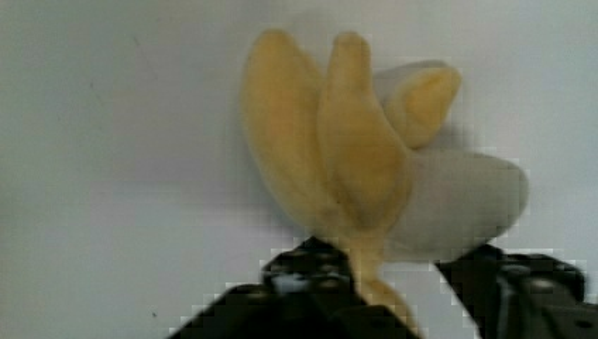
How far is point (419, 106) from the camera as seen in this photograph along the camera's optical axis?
7.01 inches

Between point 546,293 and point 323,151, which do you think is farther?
point 323,151

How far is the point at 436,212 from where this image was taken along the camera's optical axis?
15.8 centimetres

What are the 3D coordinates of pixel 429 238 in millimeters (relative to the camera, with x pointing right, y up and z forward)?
(44, -27, 157)

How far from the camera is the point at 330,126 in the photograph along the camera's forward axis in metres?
0.17

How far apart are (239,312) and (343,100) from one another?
0.09 m

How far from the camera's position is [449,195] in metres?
0.16

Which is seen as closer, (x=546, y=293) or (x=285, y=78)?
(x=546, y=293)

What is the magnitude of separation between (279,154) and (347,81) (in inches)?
1.53

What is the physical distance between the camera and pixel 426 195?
0.525 feet

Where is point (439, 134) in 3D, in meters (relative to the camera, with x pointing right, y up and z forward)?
(0.057, 0.013, 0.189)

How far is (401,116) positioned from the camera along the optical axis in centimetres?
17.8

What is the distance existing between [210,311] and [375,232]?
7.9 centimetres

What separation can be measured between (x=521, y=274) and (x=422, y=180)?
5.1 centimetres

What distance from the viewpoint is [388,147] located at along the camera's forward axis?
0.542 ft

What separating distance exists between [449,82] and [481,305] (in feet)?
0.29

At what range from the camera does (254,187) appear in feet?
0.60

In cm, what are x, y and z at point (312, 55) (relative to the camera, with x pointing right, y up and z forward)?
(0.2, 4.5, 18.0)

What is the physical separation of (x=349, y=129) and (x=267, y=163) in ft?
0.11

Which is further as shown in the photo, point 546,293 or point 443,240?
point 443,240

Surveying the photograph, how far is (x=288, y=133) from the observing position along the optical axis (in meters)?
0.17
